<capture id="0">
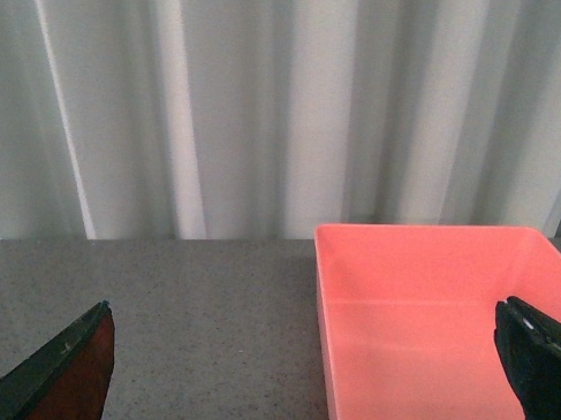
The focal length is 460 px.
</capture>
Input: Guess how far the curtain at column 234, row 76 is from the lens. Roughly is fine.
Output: Approximately 23 in
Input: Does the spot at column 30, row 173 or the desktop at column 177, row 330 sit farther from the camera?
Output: The spot at column 30, row 173
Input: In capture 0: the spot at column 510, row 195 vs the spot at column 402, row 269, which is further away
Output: The spot at column 510, row 195
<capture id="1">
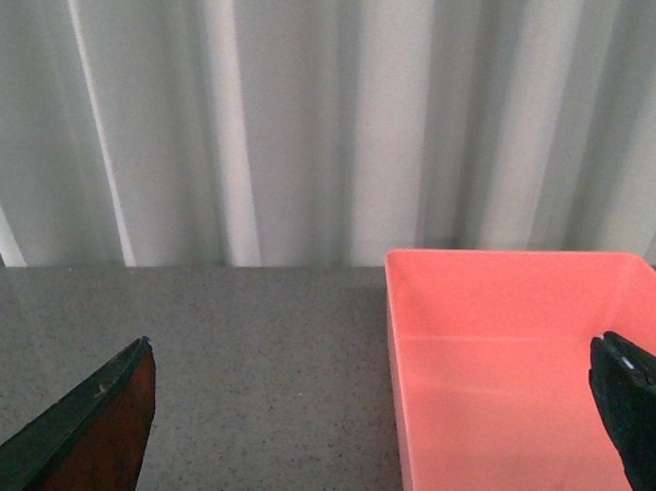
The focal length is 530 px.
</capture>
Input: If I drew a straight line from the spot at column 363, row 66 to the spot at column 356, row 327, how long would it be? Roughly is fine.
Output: Approximately 11 in
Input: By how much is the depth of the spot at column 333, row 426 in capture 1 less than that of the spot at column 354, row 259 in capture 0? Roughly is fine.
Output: 3 in
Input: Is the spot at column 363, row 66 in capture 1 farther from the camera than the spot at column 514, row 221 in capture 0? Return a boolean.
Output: False
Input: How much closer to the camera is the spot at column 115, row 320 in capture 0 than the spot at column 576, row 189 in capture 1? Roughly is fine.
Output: 6 in
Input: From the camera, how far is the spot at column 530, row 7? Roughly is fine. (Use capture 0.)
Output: Approximately 22 in
